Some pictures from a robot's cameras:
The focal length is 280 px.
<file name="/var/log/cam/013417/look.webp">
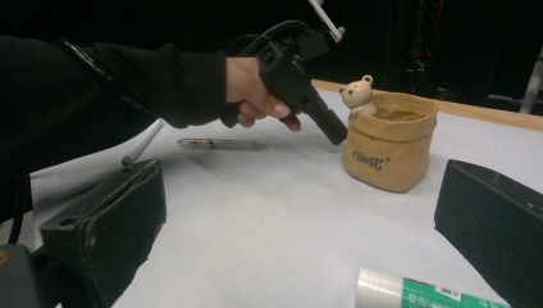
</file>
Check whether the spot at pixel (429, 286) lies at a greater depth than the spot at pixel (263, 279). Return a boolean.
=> false
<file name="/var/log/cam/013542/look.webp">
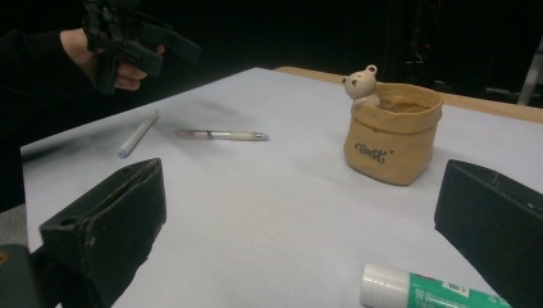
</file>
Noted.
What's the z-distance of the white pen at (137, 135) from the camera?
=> 43 cm, roughly.
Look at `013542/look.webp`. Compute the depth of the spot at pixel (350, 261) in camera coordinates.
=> I'd estimate 20 cm.
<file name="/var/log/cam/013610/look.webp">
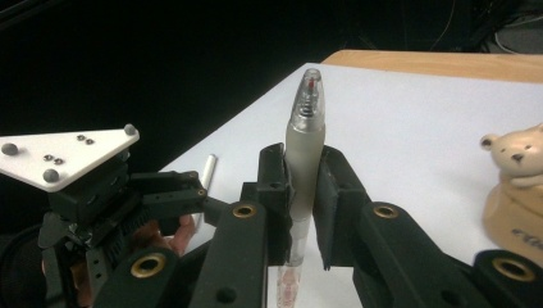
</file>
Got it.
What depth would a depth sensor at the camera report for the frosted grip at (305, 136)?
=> Looks like 8 cm.
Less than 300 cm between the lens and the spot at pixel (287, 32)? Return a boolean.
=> true
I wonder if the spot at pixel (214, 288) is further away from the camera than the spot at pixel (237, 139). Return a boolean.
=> false
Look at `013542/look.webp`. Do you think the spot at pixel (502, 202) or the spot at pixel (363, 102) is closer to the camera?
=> The spot at pixel (502, 202) is nearer the lens.
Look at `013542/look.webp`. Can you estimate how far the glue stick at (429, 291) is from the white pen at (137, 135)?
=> 41 cm
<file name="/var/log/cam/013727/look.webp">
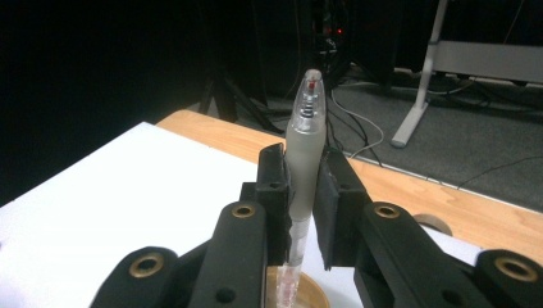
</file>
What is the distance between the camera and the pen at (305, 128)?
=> The depth is 9 cm.
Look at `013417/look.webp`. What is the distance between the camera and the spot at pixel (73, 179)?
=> Approximately 38 cm.
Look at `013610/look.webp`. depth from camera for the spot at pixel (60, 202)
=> The spot at pixel (60, 202) sits about 17 cm away.
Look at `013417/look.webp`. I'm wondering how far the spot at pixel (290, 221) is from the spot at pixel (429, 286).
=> approx 12 cm
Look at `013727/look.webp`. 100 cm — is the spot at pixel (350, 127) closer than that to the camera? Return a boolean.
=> false
